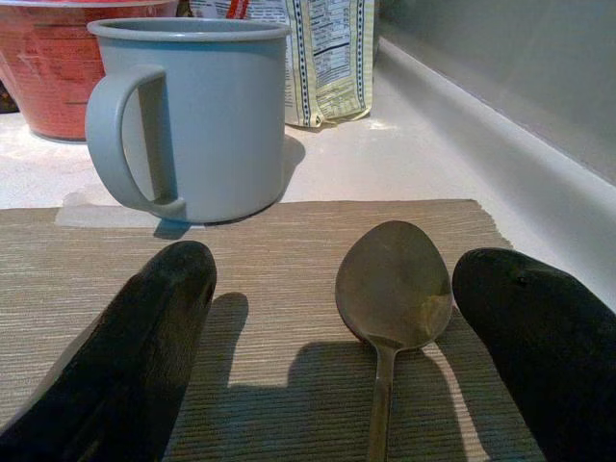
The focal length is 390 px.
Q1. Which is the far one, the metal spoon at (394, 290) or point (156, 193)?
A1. point (156, 193)

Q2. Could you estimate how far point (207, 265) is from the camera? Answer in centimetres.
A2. 9.5 centimetres

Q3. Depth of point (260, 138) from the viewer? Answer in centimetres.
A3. 16.8 centimetres

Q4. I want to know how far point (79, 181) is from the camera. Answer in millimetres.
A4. 215 millimetres

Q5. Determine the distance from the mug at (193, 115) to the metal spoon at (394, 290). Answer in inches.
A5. 3.9 inches

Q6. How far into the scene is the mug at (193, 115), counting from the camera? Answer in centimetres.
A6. 14.8 centimetres

